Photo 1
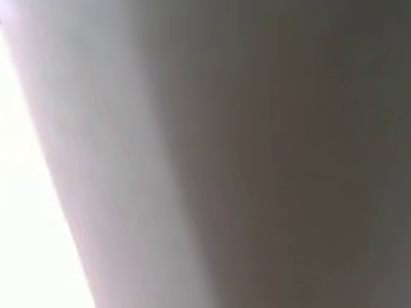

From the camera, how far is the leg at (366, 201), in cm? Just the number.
4.5

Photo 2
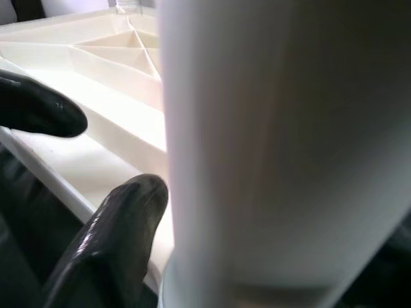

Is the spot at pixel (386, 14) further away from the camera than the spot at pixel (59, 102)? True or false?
False.

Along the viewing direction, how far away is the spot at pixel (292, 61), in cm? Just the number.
8.4

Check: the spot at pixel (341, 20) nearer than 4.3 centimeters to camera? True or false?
False.

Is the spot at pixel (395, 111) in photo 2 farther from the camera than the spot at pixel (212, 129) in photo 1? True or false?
True.

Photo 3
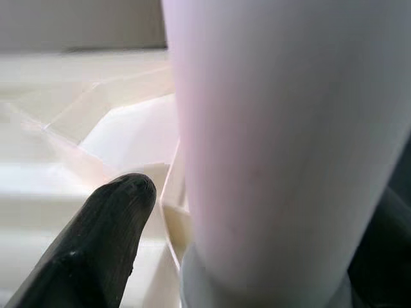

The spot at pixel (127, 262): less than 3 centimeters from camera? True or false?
False.

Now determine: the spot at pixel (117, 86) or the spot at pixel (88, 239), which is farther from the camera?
spot at pixel (117, 86)

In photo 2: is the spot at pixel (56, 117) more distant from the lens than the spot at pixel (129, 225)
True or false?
True.

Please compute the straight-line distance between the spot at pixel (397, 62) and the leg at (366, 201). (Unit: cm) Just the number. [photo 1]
1.1

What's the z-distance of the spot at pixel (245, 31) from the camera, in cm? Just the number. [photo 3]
4.3

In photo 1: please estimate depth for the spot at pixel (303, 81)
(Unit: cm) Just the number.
4.3

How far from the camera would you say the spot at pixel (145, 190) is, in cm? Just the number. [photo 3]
8.7

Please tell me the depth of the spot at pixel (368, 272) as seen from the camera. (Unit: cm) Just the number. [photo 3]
6.2

